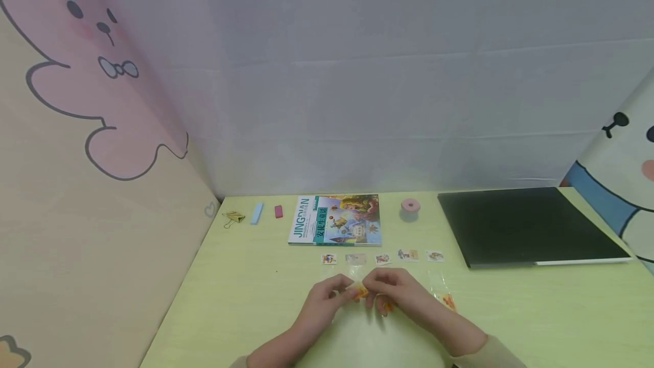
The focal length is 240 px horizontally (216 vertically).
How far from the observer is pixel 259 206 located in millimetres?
729

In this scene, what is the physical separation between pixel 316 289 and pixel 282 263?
17.4 centimetres

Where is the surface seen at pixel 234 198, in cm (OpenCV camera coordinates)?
(-29.8, 5.0, 76.9)

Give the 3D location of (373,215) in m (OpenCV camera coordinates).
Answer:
(0.118, 0.091, 0.645)

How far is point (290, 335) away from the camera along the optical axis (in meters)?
0.38

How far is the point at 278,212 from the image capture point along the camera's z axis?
0.70 m

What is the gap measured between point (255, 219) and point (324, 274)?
0.881 ft

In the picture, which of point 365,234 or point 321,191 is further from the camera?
point 321,191

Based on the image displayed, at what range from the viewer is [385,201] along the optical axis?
2.200ft

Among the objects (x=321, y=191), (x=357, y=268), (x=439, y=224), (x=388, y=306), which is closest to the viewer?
(x=388, y=306)

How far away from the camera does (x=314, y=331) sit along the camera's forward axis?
1.257 feet

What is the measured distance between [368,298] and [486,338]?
0.18 meters

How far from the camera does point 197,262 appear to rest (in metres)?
0.61

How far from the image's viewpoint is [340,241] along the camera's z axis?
600 millimetres

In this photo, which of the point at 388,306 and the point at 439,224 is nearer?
the point at 388,306

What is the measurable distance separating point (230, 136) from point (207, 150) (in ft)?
0.31

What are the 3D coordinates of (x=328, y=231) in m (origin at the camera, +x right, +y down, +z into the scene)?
(0.000, 0.134, 0.624)

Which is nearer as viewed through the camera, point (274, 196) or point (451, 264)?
point (451, 264)

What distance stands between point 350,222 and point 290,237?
159 mm

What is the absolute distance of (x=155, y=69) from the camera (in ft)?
1.62

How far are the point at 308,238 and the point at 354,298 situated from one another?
0.688 feet

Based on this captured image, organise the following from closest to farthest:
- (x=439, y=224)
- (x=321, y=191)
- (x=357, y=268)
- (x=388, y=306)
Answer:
(x=388, y=306) < (x=357, y=268) < (x=439, y=224) < (x=321, y=191)

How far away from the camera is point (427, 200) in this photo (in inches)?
26.08
